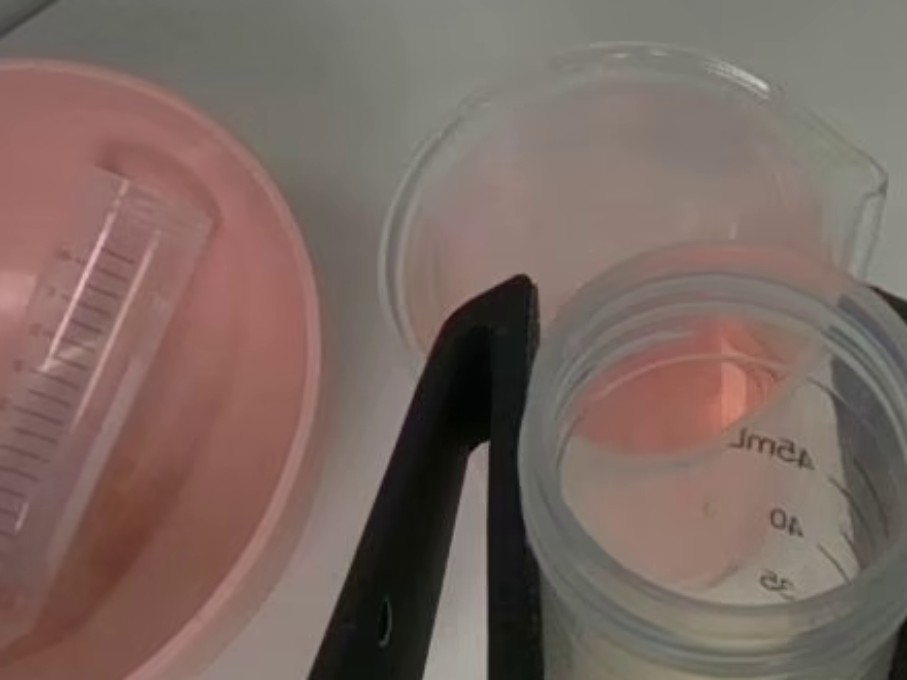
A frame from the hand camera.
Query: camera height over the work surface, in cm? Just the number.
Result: 31.0
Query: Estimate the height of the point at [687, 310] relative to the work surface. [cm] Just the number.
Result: 20.7
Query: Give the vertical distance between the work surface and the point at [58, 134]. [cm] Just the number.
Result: 6.3
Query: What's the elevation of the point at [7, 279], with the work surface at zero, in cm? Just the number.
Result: 2.8
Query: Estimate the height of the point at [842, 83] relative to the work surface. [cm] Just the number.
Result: 0.0
